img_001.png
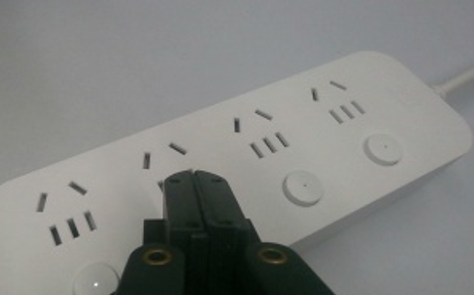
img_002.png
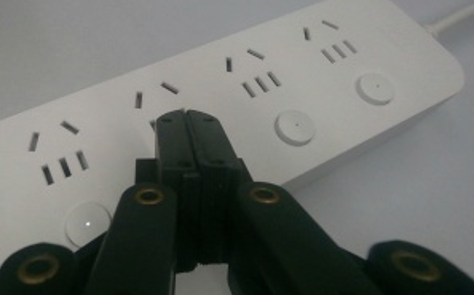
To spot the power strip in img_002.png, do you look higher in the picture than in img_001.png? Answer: yes
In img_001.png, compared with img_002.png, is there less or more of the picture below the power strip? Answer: less
